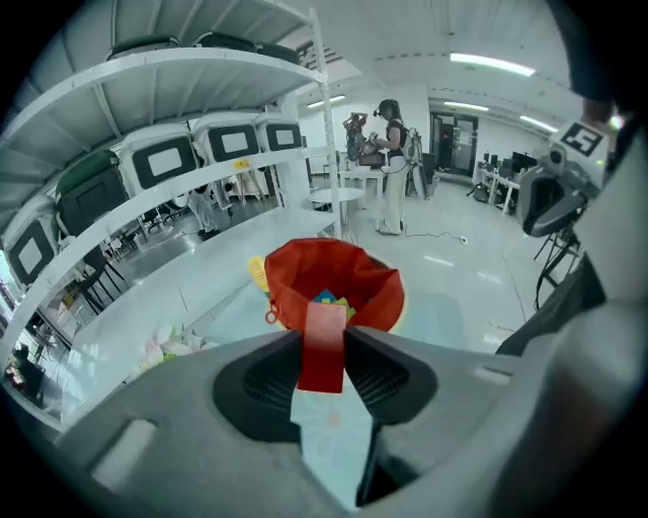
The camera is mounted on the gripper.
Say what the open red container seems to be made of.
Fabric
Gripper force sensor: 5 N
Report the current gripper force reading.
5 N
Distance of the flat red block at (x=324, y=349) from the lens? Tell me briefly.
Approximately 0.107 m.
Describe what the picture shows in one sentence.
A gripper holds a red block in front of an open red bag-like container, with white shelving on the left and people in a bright room behind.
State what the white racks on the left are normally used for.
Storing things
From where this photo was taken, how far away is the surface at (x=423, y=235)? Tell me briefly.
1.769 m.
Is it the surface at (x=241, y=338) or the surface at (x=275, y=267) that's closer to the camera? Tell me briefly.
Looks like the surface at (x=275, y=267).
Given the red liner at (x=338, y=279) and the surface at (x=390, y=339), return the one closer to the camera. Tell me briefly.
Going with the surface at (x=390, y=339).
